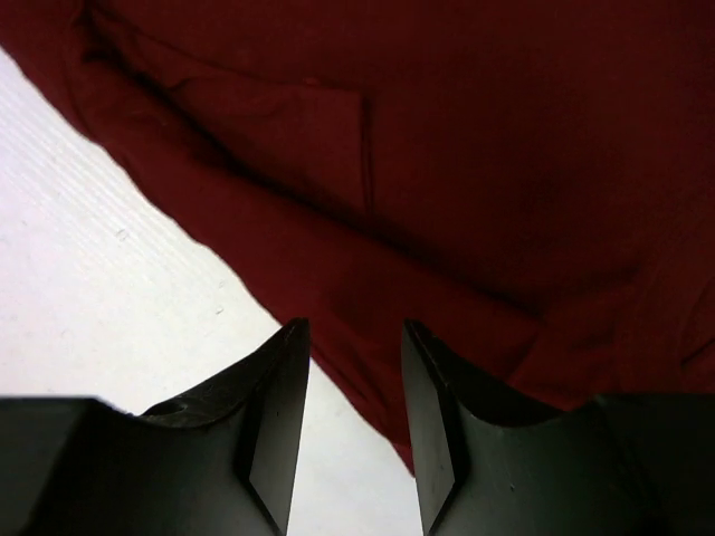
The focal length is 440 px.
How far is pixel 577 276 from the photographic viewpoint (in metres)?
0.167

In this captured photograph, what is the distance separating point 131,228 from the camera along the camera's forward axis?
18.9 cm

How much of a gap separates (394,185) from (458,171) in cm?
2.3

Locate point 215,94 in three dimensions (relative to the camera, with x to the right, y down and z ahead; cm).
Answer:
(-4.8, -5.9, 15.1)

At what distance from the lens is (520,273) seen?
17.0cm

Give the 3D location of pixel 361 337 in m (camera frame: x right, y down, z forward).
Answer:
(0.003, 0.030, 0.182)

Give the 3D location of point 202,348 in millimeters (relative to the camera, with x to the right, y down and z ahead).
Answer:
(-75, 41, 219)

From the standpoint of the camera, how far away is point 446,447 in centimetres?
7.2

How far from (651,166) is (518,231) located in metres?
0.047

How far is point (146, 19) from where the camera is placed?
0.470ft

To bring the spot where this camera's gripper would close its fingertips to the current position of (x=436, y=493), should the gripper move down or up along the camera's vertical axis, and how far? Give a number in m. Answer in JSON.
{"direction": "down", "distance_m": 0.022}

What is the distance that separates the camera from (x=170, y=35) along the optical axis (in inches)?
5.71

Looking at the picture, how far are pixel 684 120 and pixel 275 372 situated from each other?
0.477 feet

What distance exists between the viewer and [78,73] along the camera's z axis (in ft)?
0.467

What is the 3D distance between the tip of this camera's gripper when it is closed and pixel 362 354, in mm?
41

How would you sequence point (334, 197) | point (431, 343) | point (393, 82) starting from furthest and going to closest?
point (334, 197), point (393, 82), point (431, 343)

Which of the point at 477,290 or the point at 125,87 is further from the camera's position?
the point at 477,290

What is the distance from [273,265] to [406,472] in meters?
0.151

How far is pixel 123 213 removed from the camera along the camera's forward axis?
0.186m

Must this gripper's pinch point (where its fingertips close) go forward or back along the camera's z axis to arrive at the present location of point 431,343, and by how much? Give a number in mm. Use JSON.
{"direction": "back", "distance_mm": 34}

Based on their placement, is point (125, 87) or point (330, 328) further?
point (330, 328)

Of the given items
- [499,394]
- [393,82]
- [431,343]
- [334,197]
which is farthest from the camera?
[334,197]

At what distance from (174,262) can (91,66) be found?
0.273 feet

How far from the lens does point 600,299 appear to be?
6.70 inches

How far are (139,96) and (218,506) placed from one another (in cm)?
13.3

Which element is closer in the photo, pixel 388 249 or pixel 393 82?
pixel 393 82

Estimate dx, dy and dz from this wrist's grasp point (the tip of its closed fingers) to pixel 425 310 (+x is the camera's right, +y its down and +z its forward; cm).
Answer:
(2.9, -0.3, 3.1)
